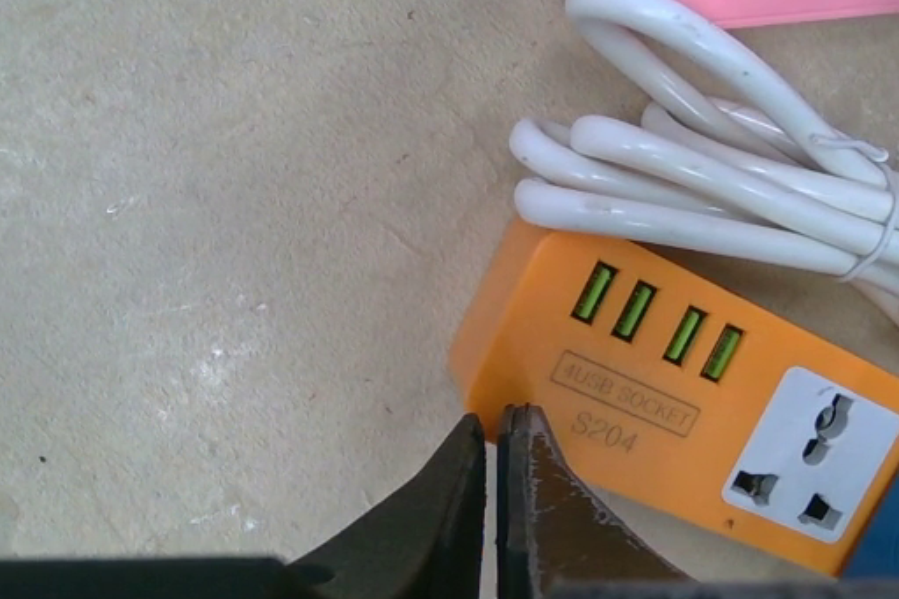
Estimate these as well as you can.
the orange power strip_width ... 0.047 metres
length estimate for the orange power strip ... 0.103 metres
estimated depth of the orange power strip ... 0.160 metres
